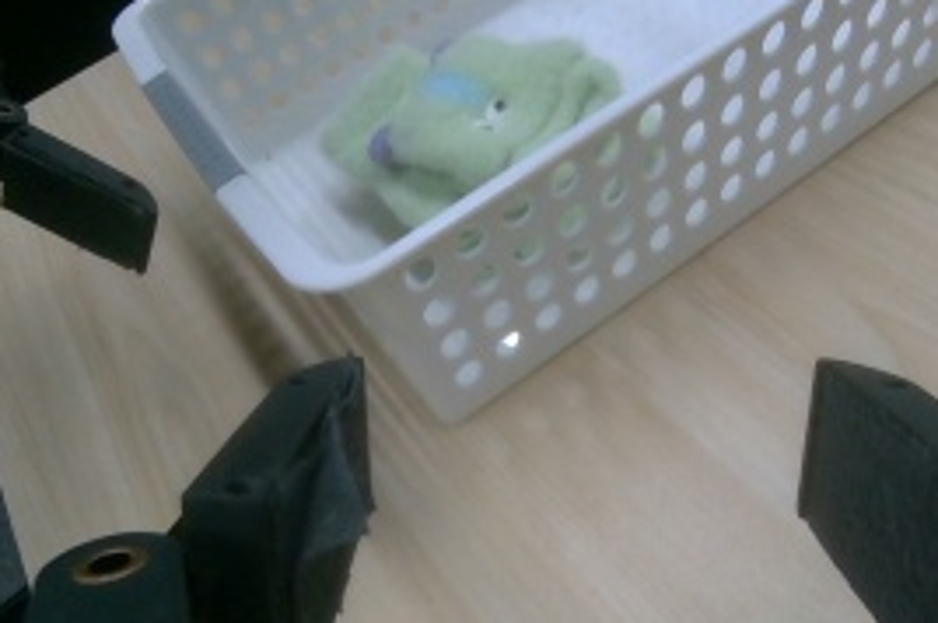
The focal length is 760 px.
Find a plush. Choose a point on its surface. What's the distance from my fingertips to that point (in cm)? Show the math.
Where the fingertips would meet: at (576, 401), depth ~ 11.2 cm
Plush: at (460, 106), depth ~ 26.6 cm
Ahead = object depth - fingertip depth = 26.6 - 11.2 = 15.4 cm
Right of the fingertips ~ -2.8 cm
Down from the fingertips ~ -9.4 cm
Distance = sqrt(ahead**2 + right**2 + down**2) = sqrt(15.4**2 + (-2.8)**2 + (-9.4)**2) = 18.3 cm
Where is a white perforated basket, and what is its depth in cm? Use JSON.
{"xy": [771, 36], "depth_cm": 20.9}
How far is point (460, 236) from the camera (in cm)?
19.0
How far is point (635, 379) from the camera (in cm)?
24.0
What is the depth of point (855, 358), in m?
0.23
